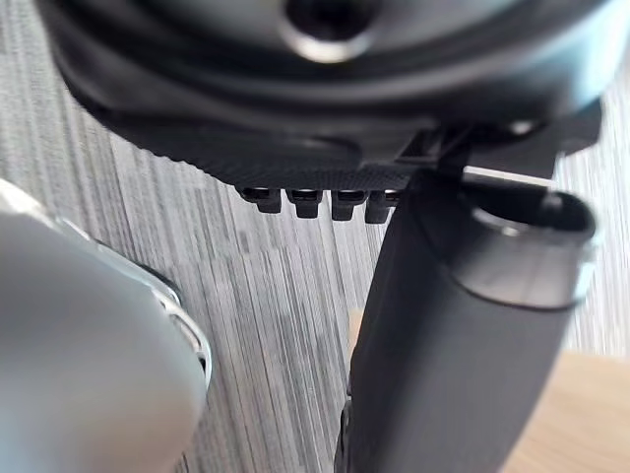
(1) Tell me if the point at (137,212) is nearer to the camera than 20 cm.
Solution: No.
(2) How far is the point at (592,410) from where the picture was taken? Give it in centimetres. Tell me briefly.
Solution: Maybe 30.3 cm.
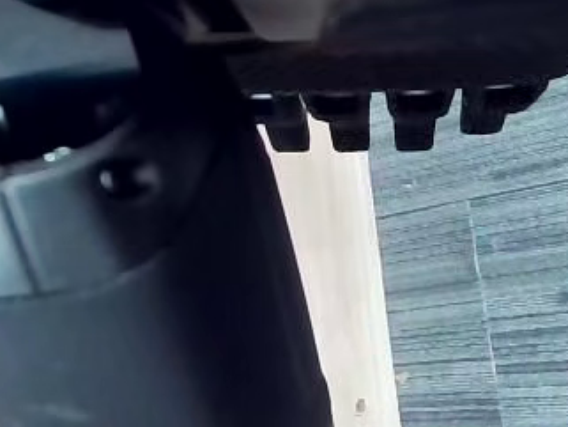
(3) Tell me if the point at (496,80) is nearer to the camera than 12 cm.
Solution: Yes.
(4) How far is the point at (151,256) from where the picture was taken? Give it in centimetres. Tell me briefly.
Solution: Maybe 5.3 cm.
